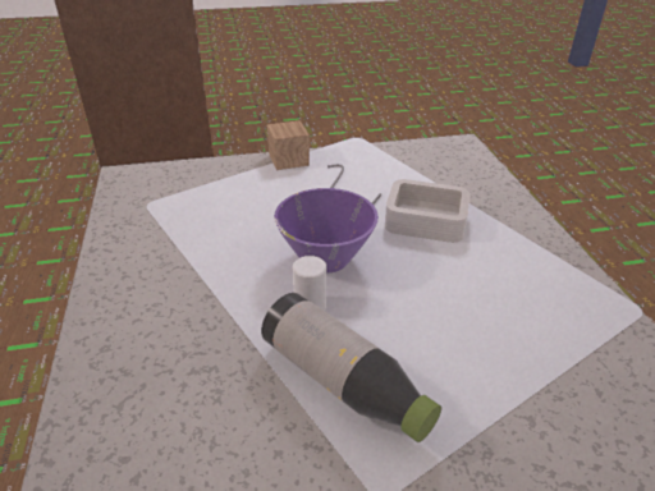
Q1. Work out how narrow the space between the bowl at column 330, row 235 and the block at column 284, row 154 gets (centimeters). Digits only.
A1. 14.2

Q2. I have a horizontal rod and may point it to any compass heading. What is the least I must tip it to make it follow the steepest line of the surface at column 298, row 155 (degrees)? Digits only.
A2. 90

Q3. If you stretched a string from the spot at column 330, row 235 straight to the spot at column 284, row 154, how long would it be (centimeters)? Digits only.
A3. 17.0

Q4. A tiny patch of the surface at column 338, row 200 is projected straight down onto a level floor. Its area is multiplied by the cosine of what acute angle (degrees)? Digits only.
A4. 67

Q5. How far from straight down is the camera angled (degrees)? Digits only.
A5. 53

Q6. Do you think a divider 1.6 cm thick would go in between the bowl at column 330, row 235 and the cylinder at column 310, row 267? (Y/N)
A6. N

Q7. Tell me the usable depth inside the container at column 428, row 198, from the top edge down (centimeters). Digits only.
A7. 2.1

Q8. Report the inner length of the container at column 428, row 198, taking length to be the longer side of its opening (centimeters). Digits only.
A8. 7.0

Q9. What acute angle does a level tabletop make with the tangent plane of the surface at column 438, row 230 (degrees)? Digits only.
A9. 90

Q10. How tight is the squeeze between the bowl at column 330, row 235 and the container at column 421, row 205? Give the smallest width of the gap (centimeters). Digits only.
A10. 4.0

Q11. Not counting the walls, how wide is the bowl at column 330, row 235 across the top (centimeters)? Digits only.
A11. 9.4

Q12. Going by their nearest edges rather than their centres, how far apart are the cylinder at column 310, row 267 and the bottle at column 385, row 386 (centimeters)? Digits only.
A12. 0.7

